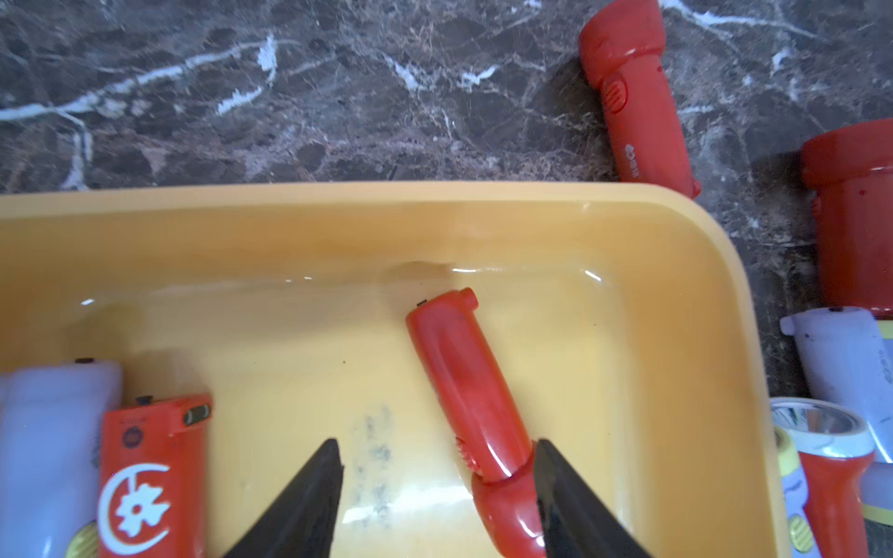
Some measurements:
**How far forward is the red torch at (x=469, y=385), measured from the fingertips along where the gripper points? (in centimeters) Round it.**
5

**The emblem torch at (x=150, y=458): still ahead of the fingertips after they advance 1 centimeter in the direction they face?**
Yep.

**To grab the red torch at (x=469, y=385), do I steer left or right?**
right

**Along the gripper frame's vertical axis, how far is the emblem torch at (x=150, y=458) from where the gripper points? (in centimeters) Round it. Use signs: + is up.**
-4

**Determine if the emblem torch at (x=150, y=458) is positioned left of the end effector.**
Yep.

